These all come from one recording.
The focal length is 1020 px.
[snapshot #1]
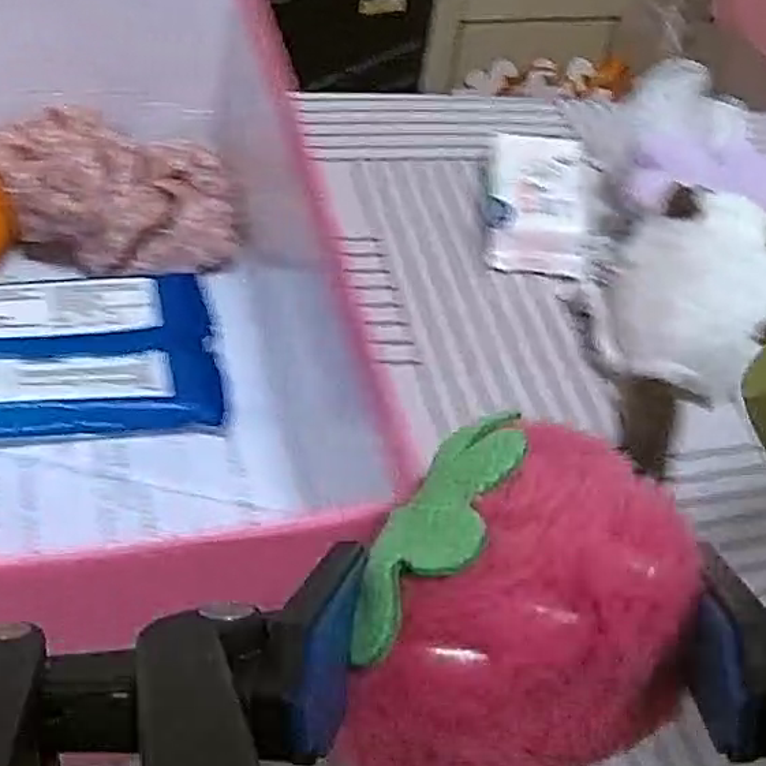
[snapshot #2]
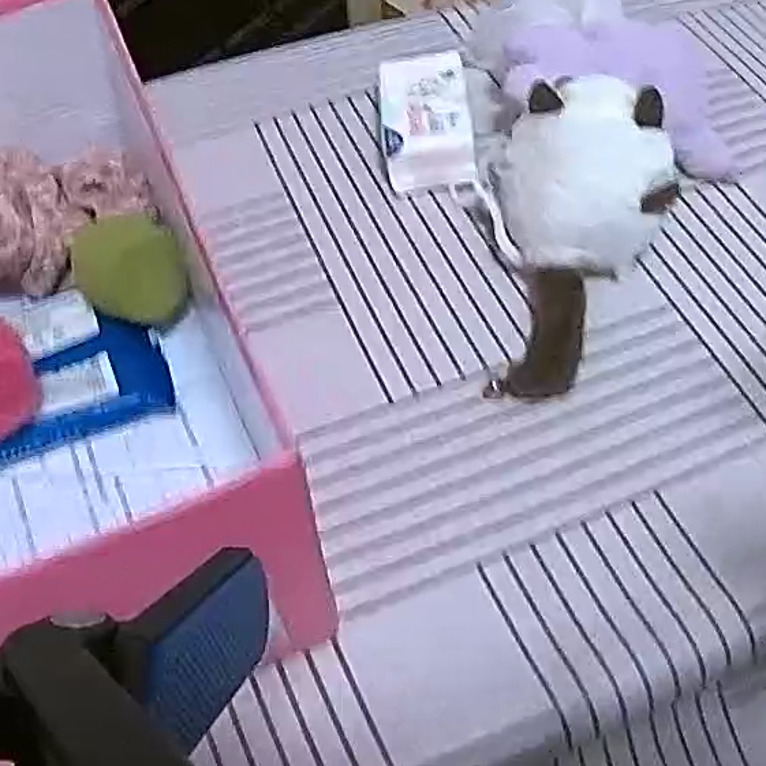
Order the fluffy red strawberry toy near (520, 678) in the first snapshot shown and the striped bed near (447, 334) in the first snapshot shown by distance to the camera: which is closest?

the fluffy red strawberry toy

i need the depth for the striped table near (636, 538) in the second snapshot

around 353 millimetres

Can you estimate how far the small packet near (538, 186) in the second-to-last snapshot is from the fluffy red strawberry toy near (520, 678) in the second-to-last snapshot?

around 351 millimetres

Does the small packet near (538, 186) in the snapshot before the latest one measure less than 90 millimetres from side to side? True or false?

true

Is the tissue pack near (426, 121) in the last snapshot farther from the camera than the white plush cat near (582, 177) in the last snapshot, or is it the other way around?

the tissue pack

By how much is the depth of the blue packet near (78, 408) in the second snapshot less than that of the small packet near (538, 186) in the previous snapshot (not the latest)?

102 millimetres

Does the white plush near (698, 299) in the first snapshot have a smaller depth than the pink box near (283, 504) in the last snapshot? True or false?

false

